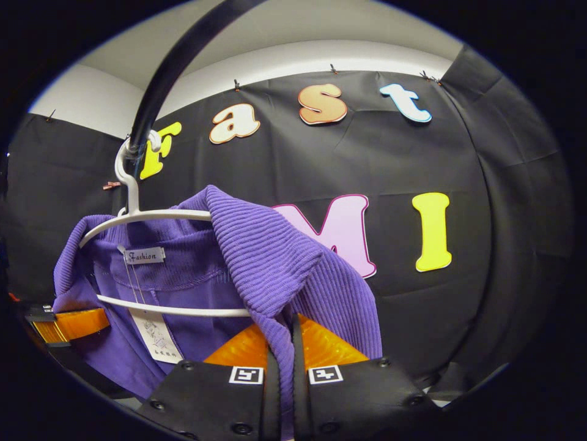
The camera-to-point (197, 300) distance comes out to 5.2 inches.
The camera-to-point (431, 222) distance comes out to 20.9 inches.
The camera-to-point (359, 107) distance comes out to 25.0 inches.
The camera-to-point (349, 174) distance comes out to 23.8 inches.
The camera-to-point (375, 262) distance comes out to 21.4 inches.
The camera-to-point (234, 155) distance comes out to 27.2 inches.
